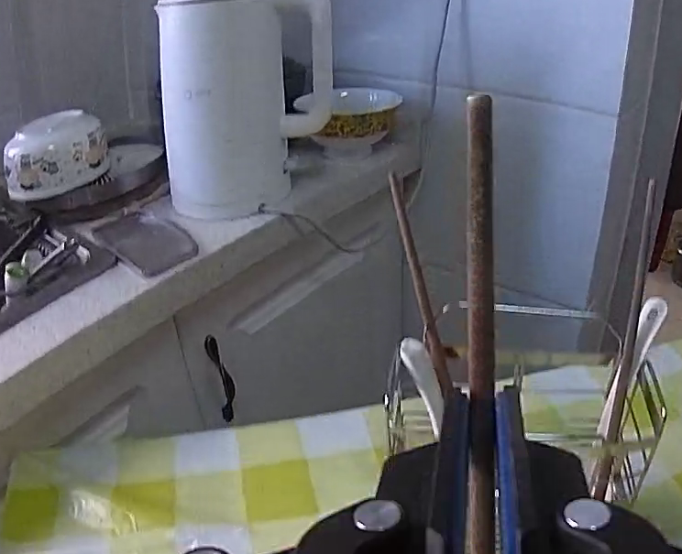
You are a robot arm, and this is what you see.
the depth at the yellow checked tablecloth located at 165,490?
approximately 0.431 m

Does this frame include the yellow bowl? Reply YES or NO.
YES

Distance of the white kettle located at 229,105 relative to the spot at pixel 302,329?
approximately 0.330 m

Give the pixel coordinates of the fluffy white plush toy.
not in frame

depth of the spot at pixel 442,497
approximately 0.086 m

